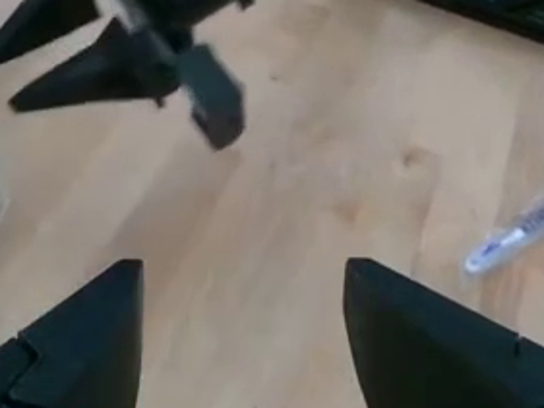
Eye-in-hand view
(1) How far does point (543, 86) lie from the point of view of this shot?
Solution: Maybe 59.8 centimeters.
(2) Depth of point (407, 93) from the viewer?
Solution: Around 55.7 centimeters.
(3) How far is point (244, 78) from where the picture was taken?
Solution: Roughly 52.8 centimeters from the viewpoint.
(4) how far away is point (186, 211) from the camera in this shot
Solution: Depth: 43.3 centimeters.
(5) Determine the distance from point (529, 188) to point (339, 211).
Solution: Close to 16.0 centimeters.
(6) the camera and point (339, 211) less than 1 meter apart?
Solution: Yes.
